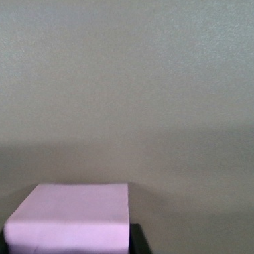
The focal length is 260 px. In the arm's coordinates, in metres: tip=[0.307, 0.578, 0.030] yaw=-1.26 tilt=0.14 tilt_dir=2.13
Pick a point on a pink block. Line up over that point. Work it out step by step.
Pink block: at (68, 238)
Where the gripper would land: (73, 232)
Gap right in the image ≈ 0.004 m
Gap up in the image ≈ 0.016 m, ignoring height (the point only appears below the landing spot because of the viewpoint)
Image right, in the arm's axes = (cos(yaw), sin(yaw)) = (cos(-1.26), sin(-1.26)) = (0.306, -0.952)
Image up, in the arm's axes = (-sin(yaw), cos(yaw)) = (0.952, 0.306)
Move = gap right × image right + gap up × image up = 0.004 × (0.306, -0.952) + 0.016 × (0.952, 0.306) = (0.016, 0.001) m
Goal = tip + move = (0.307, 0.578) + (0.016, 0.001) = (0.323, 0.579) m
Distance to move = √(0.016² + 0.001²) = 0.016 m
Lined up already (within 0.02 m)? 0.016 < 0.02, so yes
